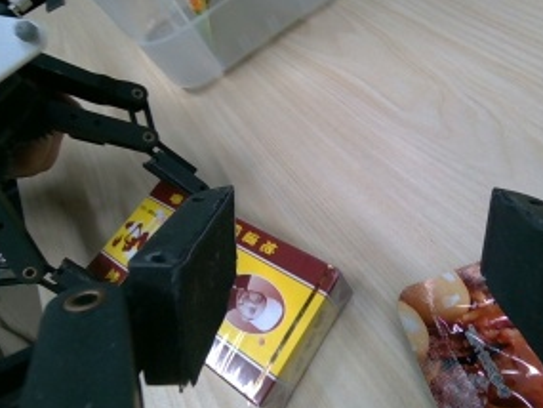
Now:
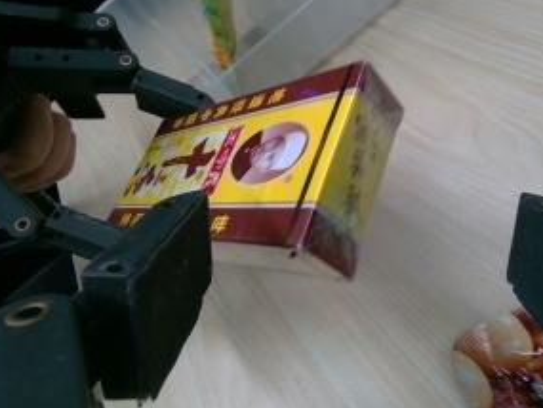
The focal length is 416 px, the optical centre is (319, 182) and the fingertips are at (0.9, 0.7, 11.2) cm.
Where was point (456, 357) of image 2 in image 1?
[400, 307]
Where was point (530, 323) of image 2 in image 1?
[470, 281]
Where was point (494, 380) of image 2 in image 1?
[432, 329]
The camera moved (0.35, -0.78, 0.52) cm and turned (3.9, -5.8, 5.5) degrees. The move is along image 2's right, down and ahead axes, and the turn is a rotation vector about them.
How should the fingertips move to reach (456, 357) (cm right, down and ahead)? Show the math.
In image 1: (400, 307)
Lens distortion: small
Corrected for the turn = (400, 307) rotated by (-3.9, 5.8, -5.5) degrees = (461, 332)
Disparity in y = 332 - 357 = -25 px
Pixels from centre = 332 - 182 = 150 px
Depth = (focal length * move down - pixels from centre * move ahead) / disparity = (416 * (-0.78) - 150 * 0.52) / (-25) = (-324.48 - 78) / (-25) = -402.48 / (-25) = 16.1 cm
Right of the camera = (x - centre x) * depth / focal length = (456 - 319) * 16.1 / 416 = 5.3 cm
Down from the camera = (y - centre y) * depth / focal length = (357 - 182) * 16.1 / 416 = 6.8 cm
Offset = (right, down, depth) - fingertips = (5.3, 6.8, 16.1) - (0.9, 0.7, 11.2) = (4.4, 6.1, 4.9) cm
Would closing now pinch that exact spot? no
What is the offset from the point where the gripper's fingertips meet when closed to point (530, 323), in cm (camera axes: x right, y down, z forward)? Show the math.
In image 1: (470, 281)
Lens distortion: small
Corrected for the turn = (470, 281) rotated by (-3.9, 5.8, -5.5) degrees = (534, 299)
Disparity in y = 299 - 323 = -24 px
Pixels from centre = 299 - 182 = 117 px
Depth = (focal length * move down - pixels from centre * move ahead) / disparity = (416 * (-0.78) - 117 * 0.52) / (-24) = (-324.48 - 60.84) / (-24) = -385.32 / (-24) = 16.1 cm
Right of the camera = (x - centre x) * depth / focal length = (530 - 319) * 16.1 / 416 = 8.2 cm
Down from the camera = (y - centre y) * depth / focal length = (323 - 182) * 16.1 / 416 = 5.5 cm
Offset = (right, down, depth) - fingertips = (8.2, 5.5, 16.1) - (0.9, 0.7, 11.2) = (7.3, 4.8, 4.9) cm
Would closing now pinch that exact spot? no
